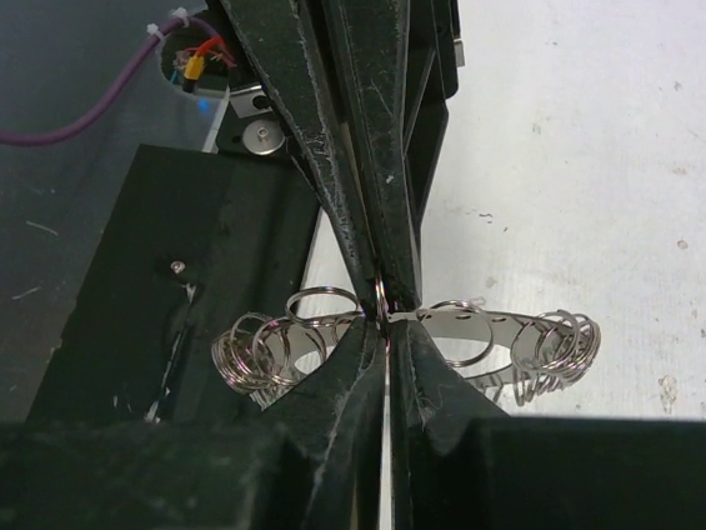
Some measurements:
Give the depth of the point at (x=11, y=239) relative to the camera. Tell me briefly.
=> Maybe 37.1 cm.
What is the direct line distance between the point at (x=279, y=70) and the point at (x=555, y=39)? Tell me briefly.
=> 36.6 cm
Calculate the distance from the point at (x=612, y=186) to the point at (x=11, y=239). Tell me briefly.
=> Around 40.4 cm.
I want to know how far the point at (x=279, y=70) is from the camera. Tell me briefly.
=> I'd say 12.7 cm.
Please tell me whether the point at (x=555, y=39) or the point at (x=274, y=60) is farther from the camera. Tell me briefly.
=> I'd go with the point at (x=555, y=39).
Could you estimate how far the point at (x=540, y=305) is from the camera? Tell me briefly.
=> The point at (x=540, y=305) sits about 33.0 cm away.
Say the depth of the point at (x=612, y=186). Tell me briefly.
=> The camera is 36.1 cm from the point at (x=612, y=186).
The point at (x=540, y=305) and the point at (x=274, y=60): distance? Tell me briefly.
=> That's roughly 25.4 cm.
